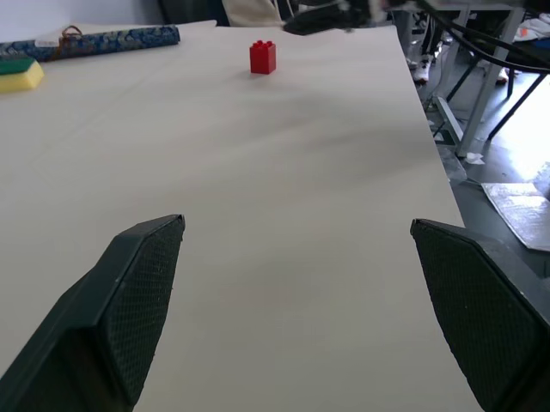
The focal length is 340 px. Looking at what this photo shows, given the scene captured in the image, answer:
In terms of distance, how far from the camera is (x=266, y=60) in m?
0.52

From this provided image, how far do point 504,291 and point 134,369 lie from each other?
7.3 centimetres

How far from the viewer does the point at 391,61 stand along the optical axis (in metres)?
0.56

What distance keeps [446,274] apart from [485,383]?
0.02 metres

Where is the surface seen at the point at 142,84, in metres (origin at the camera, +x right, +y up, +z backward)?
(-0.209, 0.194, -0.530)

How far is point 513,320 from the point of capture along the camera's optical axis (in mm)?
61

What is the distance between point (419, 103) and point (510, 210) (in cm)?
106.6

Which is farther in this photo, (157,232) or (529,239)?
(529,239)

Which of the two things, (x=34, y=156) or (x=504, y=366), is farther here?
(x=34, y=156)

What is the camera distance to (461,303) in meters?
0.08

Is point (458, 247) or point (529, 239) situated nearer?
point (458, 247)

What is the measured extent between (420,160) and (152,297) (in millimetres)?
303

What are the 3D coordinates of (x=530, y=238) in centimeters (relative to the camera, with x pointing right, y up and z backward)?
(86.0, -10.5, -112.4)

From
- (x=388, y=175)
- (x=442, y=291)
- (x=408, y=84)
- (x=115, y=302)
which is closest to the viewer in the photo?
(x=115, y=302)

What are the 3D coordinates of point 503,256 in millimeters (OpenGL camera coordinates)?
(47, -10, -69)

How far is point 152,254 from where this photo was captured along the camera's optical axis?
0.252 feet

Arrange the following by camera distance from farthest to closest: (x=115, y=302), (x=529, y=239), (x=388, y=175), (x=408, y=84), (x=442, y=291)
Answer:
1. (x=529, y=239)
2. (x=408, y=84)
3. (x=388, y=175)
4. (x=442, y=291)
5. (x=115, y=302)

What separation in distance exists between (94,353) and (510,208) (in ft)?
4.90

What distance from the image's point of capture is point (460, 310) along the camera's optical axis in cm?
7.6

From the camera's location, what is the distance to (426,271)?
94mm

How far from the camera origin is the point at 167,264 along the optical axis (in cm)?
8.7

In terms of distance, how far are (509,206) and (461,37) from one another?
3.702ft

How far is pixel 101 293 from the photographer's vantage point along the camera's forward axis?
6.0 centimetres
